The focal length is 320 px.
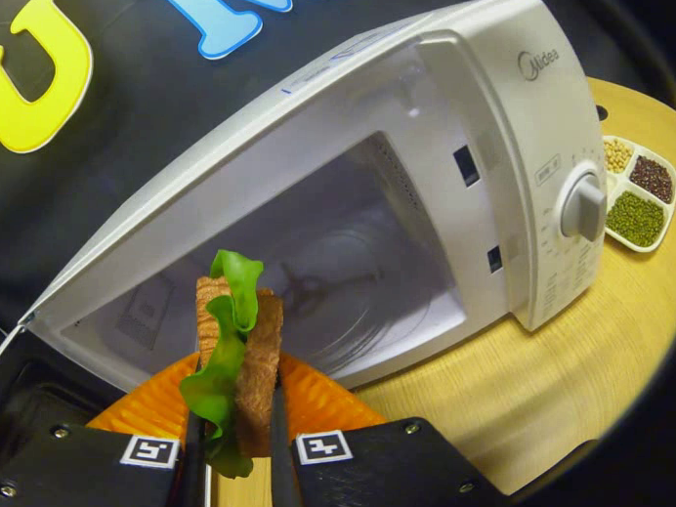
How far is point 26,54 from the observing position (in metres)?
0.214

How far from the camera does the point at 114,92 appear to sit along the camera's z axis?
31.9 cm

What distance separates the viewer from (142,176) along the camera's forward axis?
404 mm

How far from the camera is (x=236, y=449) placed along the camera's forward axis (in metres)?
0.094

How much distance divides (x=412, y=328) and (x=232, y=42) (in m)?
0.459

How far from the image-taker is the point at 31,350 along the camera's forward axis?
0.132 meters

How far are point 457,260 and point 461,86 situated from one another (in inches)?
4.31

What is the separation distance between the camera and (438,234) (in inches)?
6.66

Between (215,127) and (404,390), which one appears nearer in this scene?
(404,390)

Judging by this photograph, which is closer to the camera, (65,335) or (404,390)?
(65,335)

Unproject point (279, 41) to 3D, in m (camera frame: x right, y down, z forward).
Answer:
(-0.056, -0.343, 0.350)

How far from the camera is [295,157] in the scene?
0.378 feet

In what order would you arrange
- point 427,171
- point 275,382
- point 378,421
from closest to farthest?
point 378,421 < point 275,382 < point 427,171

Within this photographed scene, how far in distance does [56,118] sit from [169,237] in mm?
468

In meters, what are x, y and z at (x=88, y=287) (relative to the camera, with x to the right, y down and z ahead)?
(-0.133, 0.026, 0.130)

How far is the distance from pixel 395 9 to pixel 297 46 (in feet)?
0.623

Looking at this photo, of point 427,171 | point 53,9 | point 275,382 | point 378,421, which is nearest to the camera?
point 378,421

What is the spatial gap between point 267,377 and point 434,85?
0.147 meters

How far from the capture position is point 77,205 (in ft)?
1.292

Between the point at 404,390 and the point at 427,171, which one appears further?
the point at 404,390

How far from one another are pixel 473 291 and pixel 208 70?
444 millimetres

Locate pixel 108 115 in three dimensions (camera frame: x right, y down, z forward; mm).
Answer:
(-334, -240, 335)

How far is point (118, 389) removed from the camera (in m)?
0.193
